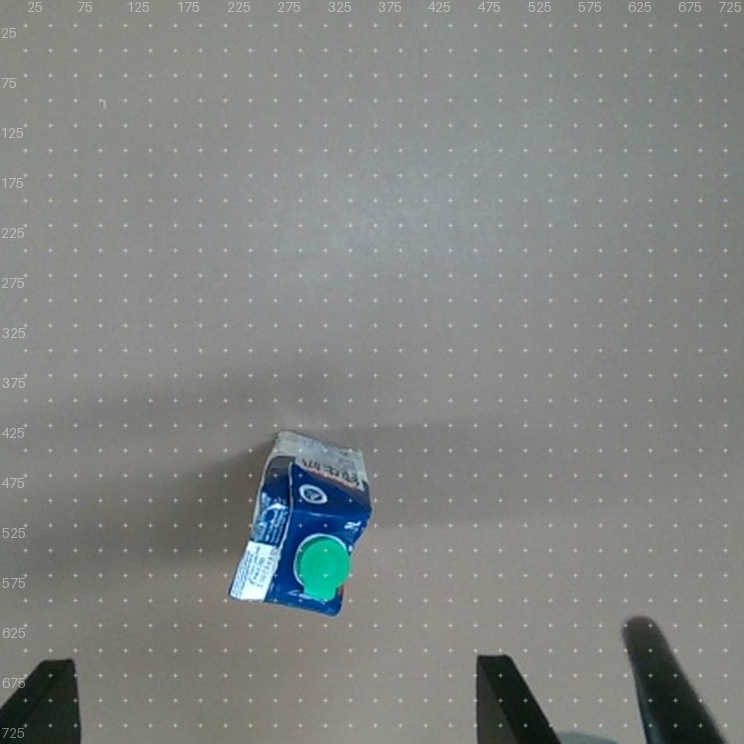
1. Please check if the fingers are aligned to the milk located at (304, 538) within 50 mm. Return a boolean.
true
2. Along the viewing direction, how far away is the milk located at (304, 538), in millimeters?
Somewhere near 402 mm.
